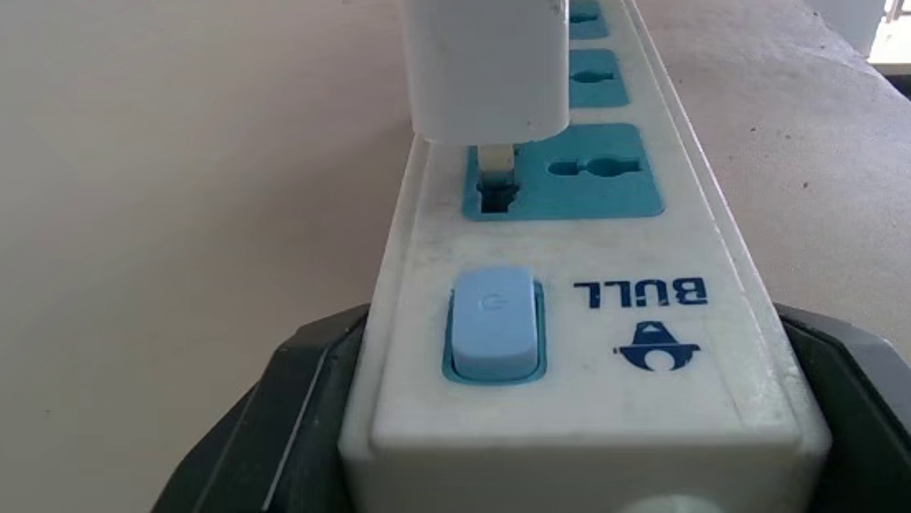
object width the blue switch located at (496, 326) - 0.012 metres
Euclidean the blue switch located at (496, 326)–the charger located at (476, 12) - 0.041 metres
